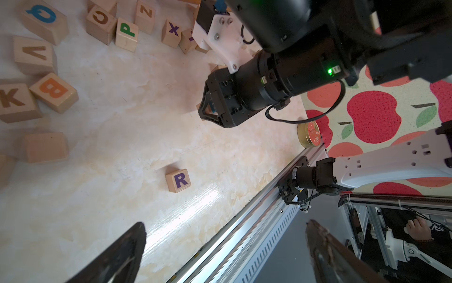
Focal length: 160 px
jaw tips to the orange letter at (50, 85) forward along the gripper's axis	130 millimeters
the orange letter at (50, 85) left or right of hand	Left
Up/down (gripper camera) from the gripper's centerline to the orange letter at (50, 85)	Up
